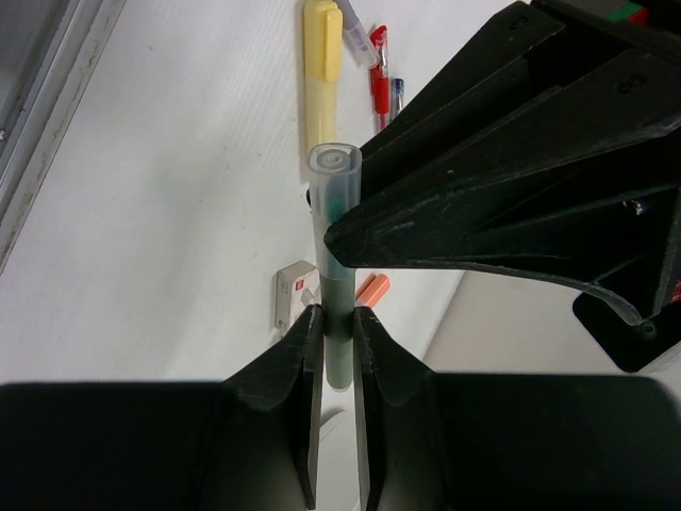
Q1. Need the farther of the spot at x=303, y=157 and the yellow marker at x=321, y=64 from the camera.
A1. The spot at x=303, y=157

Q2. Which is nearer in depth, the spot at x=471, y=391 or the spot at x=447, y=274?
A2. The spot at x=471, y=391

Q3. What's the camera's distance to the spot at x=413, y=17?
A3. 13.3 inches

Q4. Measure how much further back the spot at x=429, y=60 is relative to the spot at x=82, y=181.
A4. 7.7 inches

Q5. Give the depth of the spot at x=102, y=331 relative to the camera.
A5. 8.8 inches

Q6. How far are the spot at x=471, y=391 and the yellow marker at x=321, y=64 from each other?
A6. 10.2 inches

